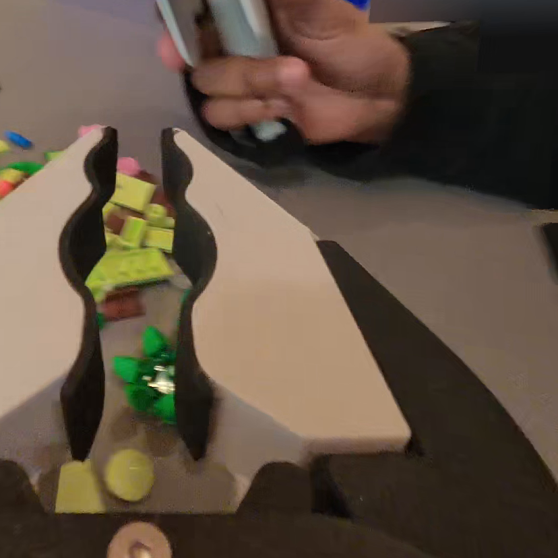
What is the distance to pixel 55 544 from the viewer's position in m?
0.05

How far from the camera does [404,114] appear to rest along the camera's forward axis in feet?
1.12

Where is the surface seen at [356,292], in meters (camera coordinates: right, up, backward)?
(0.011, -0.001, -0.091)

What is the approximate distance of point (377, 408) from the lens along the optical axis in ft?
0.25

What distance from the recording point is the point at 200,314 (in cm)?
8.2

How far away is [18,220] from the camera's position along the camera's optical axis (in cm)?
9.0

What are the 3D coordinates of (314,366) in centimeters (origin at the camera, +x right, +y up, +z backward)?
(0.3, -1.1, -7.9)

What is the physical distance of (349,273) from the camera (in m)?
0.10

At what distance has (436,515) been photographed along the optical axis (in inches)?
2.68

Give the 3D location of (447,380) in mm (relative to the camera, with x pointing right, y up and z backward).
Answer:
(20, -12, -82)

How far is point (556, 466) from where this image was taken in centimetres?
26.3

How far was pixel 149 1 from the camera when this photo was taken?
448mm
